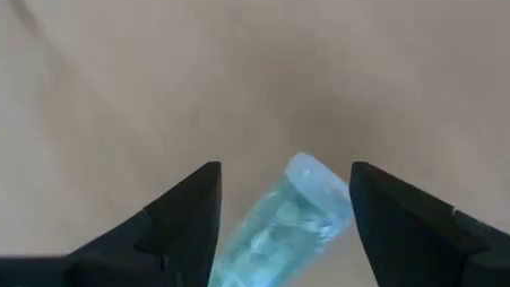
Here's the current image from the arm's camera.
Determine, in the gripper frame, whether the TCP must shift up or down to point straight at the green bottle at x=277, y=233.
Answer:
Down
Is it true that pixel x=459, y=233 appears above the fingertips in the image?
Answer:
No
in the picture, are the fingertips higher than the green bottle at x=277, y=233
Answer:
Yes
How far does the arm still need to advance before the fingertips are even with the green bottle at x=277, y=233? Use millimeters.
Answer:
Roughly 13 mm
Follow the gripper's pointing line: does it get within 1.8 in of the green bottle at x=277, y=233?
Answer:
Yes
